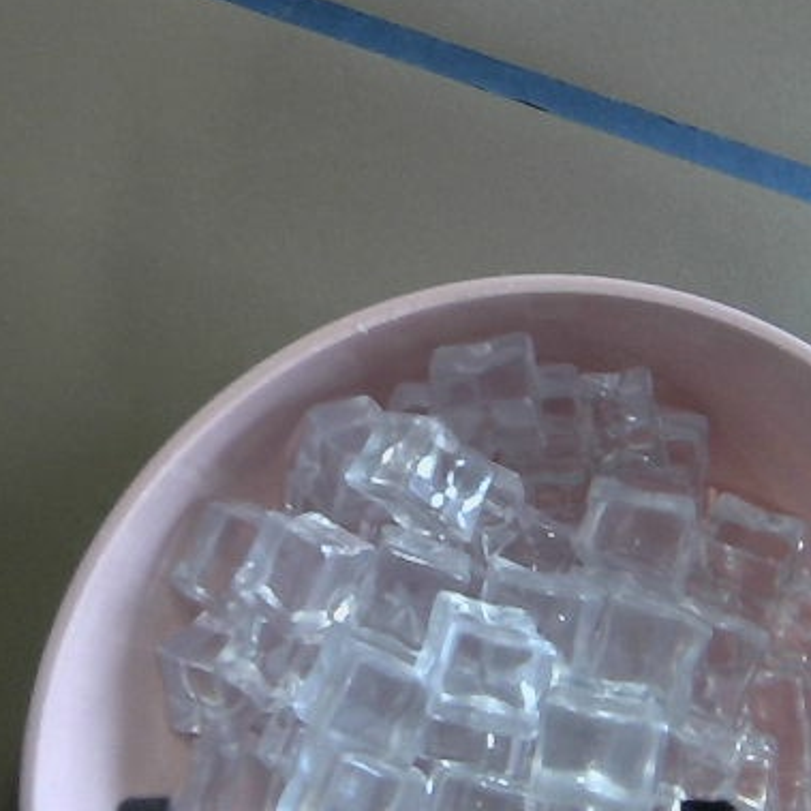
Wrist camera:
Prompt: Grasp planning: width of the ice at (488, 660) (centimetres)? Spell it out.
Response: three centimetres

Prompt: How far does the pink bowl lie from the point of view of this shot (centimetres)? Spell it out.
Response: twenty-two centimetres

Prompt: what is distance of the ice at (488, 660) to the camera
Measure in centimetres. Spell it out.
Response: twenty-two centimetres

